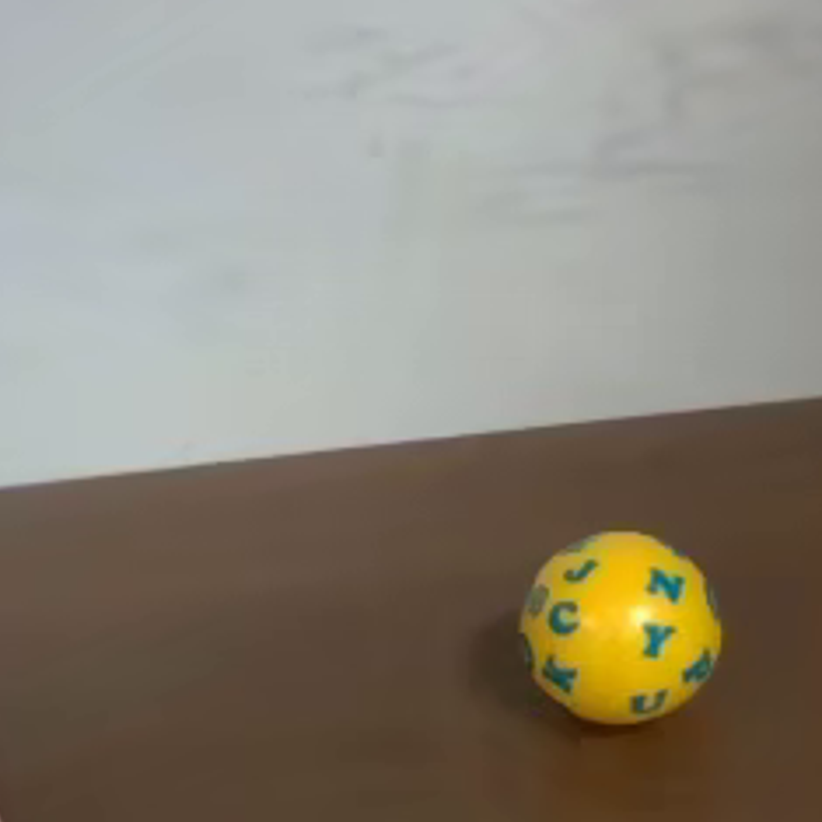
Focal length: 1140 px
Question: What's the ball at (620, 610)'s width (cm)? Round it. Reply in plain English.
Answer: The width of the ball at (620, 610) is 6cm.

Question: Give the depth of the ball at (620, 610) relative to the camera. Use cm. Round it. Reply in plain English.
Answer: The z-distance from the camera to the ball at (620, 610) is 36cm.

